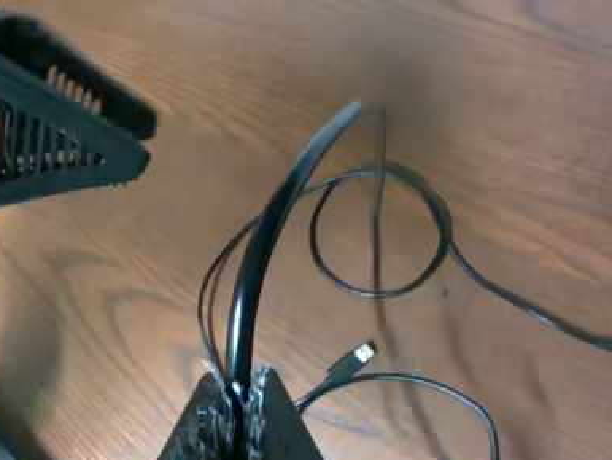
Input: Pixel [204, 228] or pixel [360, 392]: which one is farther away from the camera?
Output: pixel [204, 228]
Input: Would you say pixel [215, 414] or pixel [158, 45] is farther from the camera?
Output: pixel [158, 45]
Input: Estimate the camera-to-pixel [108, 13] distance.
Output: approx. 722 millimeters
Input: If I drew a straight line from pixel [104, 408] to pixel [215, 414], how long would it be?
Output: approx. 459 millimeters
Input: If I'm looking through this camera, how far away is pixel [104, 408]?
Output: approx. 469 millimeters
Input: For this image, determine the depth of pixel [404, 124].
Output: approx. 515 millimeters
